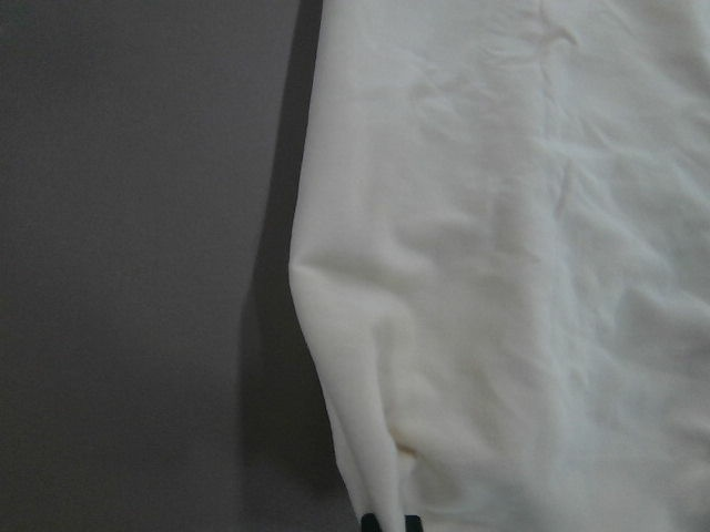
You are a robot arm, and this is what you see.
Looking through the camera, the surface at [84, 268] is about 16 cm away.
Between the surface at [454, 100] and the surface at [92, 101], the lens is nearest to the surface at [92, 101].
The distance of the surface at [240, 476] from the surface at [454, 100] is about 15 cm.
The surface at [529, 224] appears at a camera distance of 19 cm.
